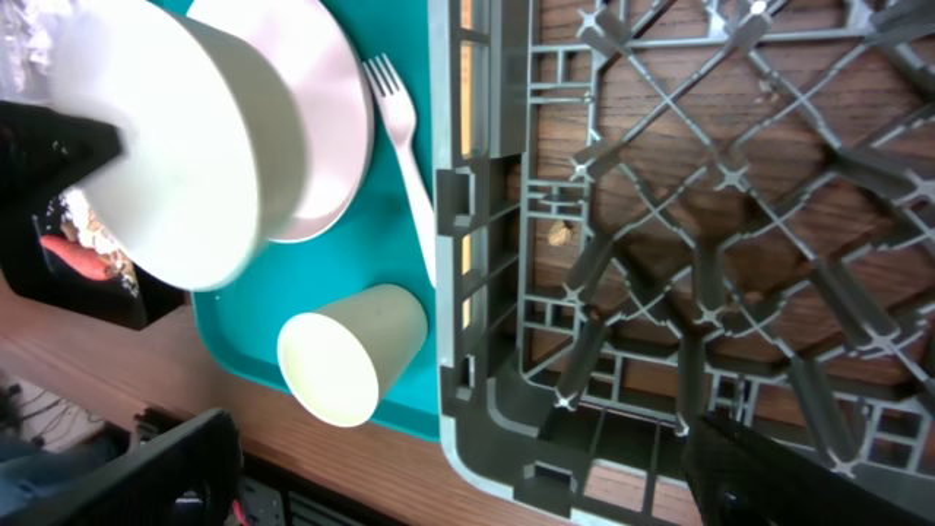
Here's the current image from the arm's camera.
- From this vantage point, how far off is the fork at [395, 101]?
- Around 30.2cm.
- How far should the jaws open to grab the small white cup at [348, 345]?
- Approximately 6.7cm.
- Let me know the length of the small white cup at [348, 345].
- About 9.8cm, I think.
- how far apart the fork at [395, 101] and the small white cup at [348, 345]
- Approximately 15.5cm.
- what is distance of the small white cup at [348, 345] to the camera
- 27.6cm, roughly.
